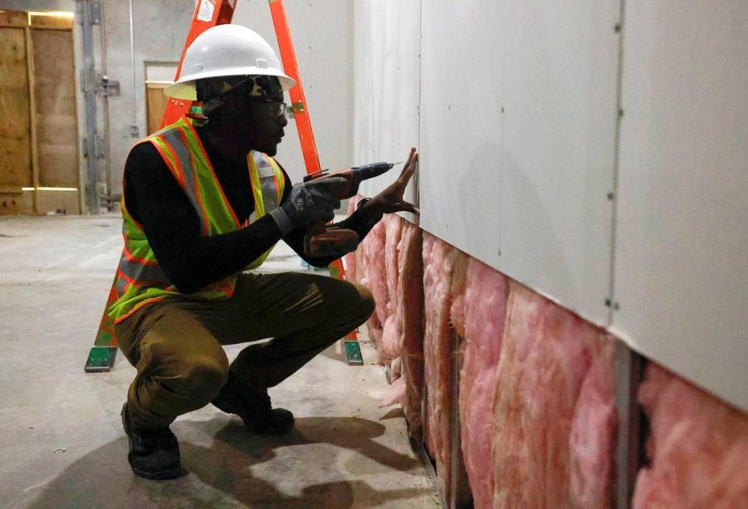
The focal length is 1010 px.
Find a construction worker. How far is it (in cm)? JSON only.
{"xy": [211, 246], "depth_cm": 228.1}
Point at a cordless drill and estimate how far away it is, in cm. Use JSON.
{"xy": [343, 191], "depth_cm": 232.1}
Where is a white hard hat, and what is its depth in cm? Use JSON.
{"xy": [226, 60], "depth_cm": 248.1}
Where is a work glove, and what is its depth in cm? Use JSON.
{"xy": [308, 204], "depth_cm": 226.6}
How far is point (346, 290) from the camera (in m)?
2.645
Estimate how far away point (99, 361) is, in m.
3.147
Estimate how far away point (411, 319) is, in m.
2.656
